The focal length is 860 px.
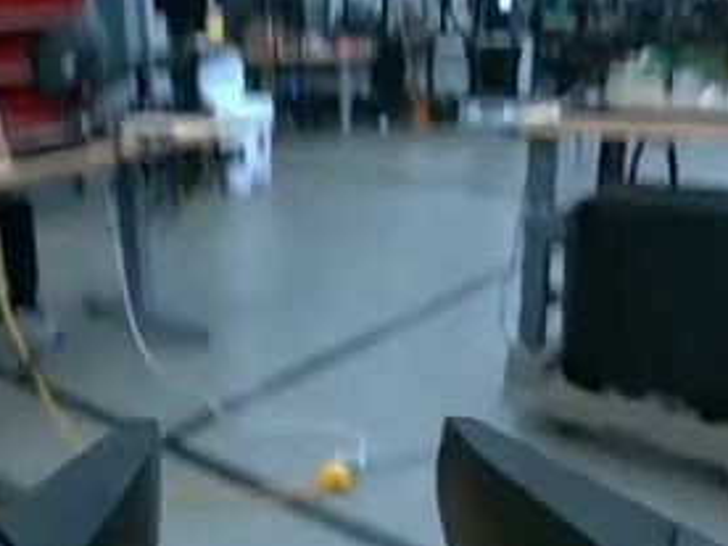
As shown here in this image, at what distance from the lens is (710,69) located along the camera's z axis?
2.727 meters

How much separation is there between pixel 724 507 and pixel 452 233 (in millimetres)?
2521

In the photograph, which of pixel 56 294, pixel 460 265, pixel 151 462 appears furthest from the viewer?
pixel 460 265

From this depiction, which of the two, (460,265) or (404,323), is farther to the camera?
(460,265)

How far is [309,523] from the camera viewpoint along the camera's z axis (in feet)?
6.679

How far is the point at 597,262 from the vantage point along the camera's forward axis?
7.508ft

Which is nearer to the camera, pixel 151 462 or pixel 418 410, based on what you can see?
pixel 151 462

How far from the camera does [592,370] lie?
2374mm

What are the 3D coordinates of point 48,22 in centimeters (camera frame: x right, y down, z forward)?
(-182.6, -145.7, 473.9)

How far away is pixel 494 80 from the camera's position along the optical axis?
5.697 m

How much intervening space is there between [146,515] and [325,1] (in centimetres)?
579.6

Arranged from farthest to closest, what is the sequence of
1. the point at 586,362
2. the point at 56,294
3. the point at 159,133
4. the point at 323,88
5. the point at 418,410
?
the point at 323,88 → the point at 56,294 → the point at 159,133 → the point at 418,410 → the point at 586,362

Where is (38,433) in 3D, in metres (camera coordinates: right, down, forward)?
(-0.992, 0.490, 2.454)

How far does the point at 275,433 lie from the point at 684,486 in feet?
3.471

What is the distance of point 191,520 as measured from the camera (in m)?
2.032

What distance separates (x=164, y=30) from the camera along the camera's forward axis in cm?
508.1

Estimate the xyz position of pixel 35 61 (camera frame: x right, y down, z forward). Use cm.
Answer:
(-189.1, -122.1, 469.4)

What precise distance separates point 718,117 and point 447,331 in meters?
1.210

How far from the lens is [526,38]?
5.606 meters

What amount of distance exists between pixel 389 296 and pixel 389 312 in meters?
0.180

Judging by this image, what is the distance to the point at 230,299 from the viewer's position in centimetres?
358.2

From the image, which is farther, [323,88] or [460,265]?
[323,88]

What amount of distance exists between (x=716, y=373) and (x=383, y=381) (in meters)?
0.988
